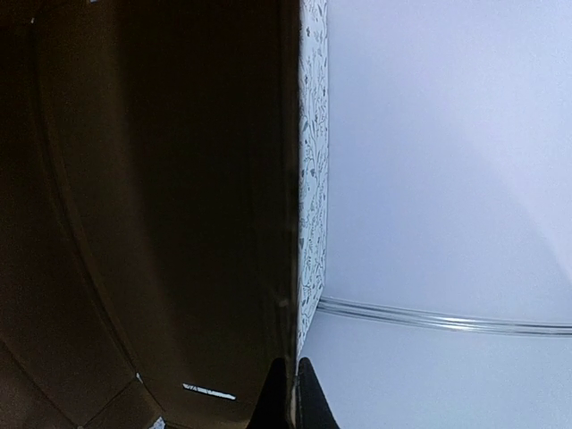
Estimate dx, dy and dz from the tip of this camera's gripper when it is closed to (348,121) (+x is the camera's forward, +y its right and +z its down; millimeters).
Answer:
(486, 119, -234)

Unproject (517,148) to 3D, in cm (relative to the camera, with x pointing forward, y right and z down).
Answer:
(48.0, 46.0, -12.8)

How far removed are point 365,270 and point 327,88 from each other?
441mm

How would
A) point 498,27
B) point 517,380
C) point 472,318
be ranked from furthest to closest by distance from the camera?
point 472,318, point 517,380, point 498,27

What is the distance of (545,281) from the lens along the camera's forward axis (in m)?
0.576

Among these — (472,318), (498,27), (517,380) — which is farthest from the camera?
(472,318)

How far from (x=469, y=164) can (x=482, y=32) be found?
0.261 m

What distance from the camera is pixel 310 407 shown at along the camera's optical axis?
0.063 m

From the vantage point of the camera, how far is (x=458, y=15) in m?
0.409

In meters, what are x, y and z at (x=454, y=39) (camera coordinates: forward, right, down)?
(0.435, 0.303, -0.314)

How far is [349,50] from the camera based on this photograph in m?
0.510

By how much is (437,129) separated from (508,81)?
179mm

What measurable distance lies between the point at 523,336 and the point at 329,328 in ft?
1.888

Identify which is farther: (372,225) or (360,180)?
(372,225)

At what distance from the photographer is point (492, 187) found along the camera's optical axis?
536 mm

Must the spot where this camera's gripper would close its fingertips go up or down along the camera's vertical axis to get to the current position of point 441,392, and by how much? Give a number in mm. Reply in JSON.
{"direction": "down", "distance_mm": 352}

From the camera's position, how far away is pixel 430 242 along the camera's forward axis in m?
0.642

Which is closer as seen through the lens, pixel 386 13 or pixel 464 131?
pixel 386 13

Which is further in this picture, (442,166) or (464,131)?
(442,166)

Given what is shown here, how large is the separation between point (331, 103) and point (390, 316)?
0.560 m

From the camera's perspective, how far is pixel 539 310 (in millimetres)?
616

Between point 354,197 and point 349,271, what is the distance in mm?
208

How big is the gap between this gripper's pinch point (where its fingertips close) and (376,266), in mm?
669

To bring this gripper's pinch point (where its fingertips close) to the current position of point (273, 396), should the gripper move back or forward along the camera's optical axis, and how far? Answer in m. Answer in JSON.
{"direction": "back", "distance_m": 0.025}

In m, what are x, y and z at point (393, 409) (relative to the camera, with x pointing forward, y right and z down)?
(0.526, 0.225, 0.417)

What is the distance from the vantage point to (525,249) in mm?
564

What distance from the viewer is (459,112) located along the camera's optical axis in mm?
495
